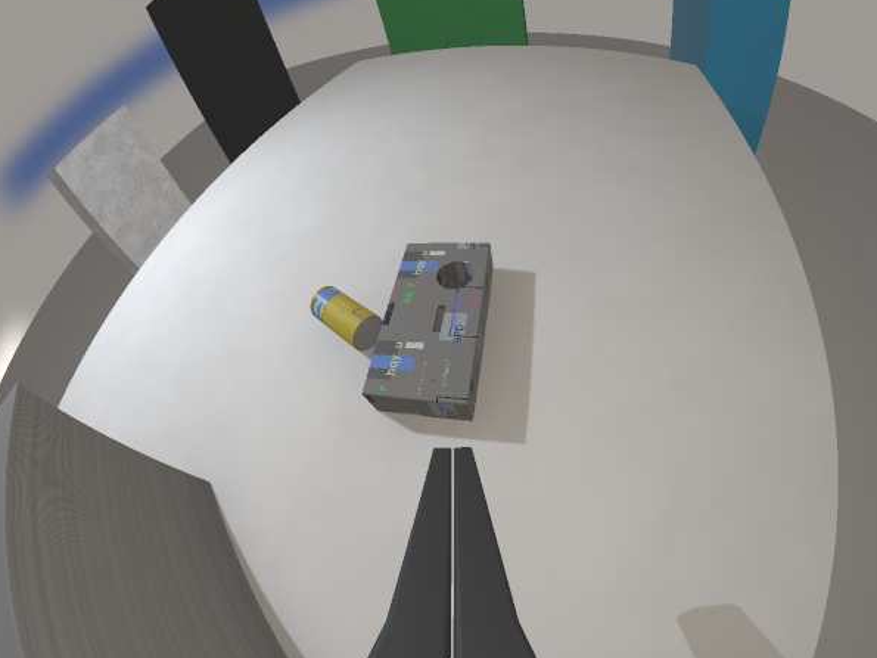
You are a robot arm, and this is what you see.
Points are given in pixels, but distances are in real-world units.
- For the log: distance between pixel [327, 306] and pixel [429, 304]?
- 2.8 inches
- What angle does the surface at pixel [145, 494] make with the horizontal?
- 90 degrees
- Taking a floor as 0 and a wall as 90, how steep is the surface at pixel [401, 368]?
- 0 degrees
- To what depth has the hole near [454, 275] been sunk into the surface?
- 0.8 inches
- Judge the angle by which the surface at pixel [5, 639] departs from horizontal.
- 0 degrees
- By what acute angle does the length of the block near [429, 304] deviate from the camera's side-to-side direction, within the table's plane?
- 80 degrees
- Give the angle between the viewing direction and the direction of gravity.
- 36 degrees
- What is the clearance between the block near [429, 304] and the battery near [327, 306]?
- 0.3 inches
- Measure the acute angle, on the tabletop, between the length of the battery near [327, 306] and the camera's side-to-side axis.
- 40 degrees
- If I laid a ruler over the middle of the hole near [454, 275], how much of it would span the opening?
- 0.9 inches
